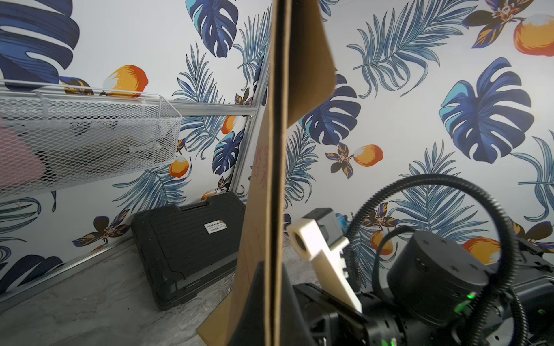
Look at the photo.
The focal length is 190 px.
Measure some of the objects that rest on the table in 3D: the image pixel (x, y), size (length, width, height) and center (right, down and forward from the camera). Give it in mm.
- black plastic tool case: [183, 251]; [348, 272, 75]; [-233, 201, 631] mm

